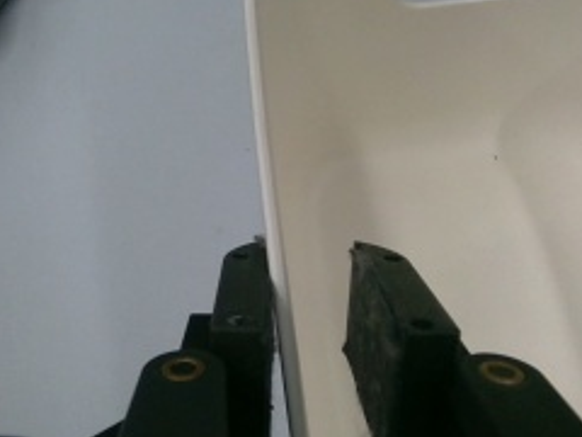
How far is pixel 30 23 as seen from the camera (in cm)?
28.4

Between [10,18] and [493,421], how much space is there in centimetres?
31.5

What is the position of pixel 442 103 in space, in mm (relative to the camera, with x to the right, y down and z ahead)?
(68, -51, 244)

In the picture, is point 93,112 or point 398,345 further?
point 93,112

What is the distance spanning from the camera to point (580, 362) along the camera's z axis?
0.22 m

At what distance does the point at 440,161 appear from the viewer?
0.25 meters

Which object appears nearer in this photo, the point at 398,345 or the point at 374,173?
the point at 398,345

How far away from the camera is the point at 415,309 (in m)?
0.08

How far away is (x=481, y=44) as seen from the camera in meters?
0.22

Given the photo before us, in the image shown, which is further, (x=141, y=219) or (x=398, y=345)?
(x=141, y=219)

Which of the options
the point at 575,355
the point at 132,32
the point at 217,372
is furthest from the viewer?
the point at 132,32

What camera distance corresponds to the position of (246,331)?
0.07 meters

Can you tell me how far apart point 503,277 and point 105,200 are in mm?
186

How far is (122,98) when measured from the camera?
0.27 metres

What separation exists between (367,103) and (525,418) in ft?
0.63

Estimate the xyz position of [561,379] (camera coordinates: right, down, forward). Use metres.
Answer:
(0.111, 0.066, 0.219)

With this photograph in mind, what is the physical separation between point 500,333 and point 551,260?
4.1cm

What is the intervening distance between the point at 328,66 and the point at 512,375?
0.555 ft

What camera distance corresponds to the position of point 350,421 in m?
0.21

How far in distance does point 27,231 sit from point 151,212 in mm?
60

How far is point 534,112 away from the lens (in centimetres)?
24.9

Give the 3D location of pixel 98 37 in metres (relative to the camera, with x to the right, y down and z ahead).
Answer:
(-0.104, -0.097, 0.281)

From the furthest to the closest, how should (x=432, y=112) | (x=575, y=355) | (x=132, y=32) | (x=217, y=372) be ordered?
(x=132, y=32)
(x=432, y=112)
(x=575, y=355)
(x=217, y=372)
